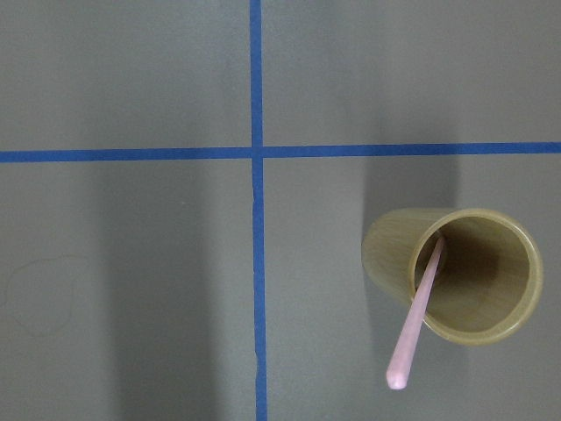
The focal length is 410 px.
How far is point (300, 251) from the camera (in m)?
0.37
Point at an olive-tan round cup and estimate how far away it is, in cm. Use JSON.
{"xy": [486, 291], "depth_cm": 28.5}
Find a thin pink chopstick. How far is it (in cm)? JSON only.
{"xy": [400, 364], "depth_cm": 16.8}
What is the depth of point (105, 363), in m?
0.37
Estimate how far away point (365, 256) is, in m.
0.35
